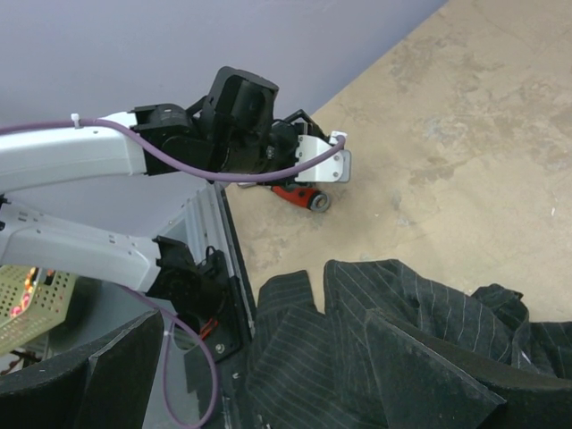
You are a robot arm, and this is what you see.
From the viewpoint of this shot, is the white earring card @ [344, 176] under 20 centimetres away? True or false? not in view
